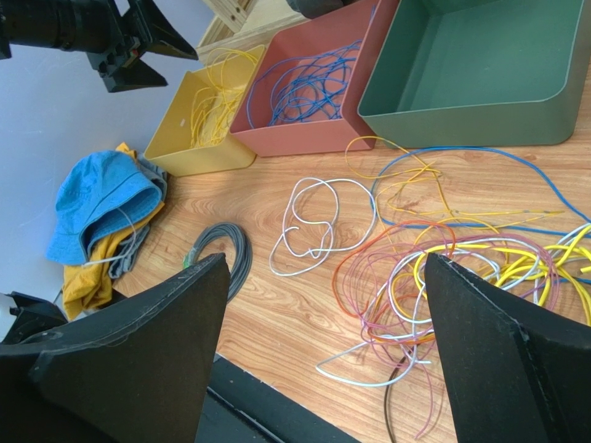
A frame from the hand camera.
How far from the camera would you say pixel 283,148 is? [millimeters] 511 mm
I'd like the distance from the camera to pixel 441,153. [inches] 14.7 in
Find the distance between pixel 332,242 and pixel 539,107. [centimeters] 22.1 cm
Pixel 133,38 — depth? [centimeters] 46.2 cm
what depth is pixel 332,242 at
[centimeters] 40.9 cm
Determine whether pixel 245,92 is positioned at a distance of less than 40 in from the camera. yep
